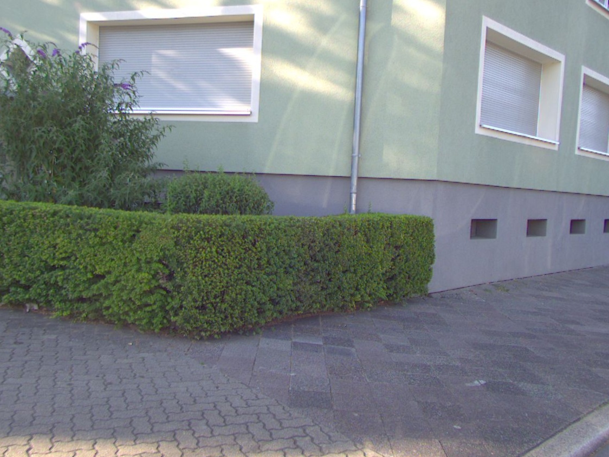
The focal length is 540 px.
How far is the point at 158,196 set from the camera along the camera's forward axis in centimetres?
620

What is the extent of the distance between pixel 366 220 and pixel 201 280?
2460 millimetres

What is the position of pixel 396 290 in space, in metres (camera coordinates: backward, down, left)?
(-7.06, 0.76, -1.16)

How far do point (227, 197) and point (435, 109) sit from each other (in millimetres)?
3379

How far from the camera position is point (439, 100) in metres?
7.76

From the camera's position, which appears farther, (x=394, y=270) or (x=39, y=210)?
(x=394, y=270)

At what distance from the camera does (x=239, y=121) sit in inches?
325

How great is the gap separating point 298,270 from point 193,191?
5.20 ft

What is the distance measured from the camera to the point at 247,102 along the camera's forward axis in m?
8.55

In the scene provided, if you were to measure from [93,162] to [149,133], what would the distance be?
2.55 metres

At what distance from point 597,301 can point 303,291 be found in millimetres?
5168

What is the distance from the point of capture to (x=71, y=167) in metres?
6.23

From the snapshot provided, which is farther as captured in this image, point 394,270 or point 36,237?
point 394,270

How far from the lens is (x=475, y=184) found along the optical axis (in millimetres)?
8674

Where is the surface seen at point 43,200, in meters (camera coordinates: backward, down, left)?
(-5.67, -0.29, 2.88)

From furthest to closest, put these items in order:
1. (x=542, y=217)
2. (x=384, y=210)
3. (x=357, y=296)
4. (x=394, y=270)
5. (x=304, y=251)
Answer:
(x=542, y=217), (x=384, y=210), (x=394, y=270), (x=357, y=296), (x=304, y=251)

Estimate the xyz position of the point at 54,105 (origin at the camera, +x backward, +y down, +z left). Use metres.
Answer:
(-5.72, -1.31, 2.78)

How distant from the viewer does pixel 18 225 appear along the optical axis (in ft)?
16.3

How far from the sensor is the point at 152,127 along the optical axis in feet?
27.7

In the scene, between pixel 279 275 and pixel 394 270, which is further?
pixel 394 270

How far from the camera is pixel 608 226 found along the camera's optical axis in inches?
543

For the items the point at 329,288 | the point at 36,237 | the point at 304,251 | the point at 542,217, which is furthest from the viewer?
the point at 542,217

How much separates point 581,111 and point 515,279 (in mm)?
3995
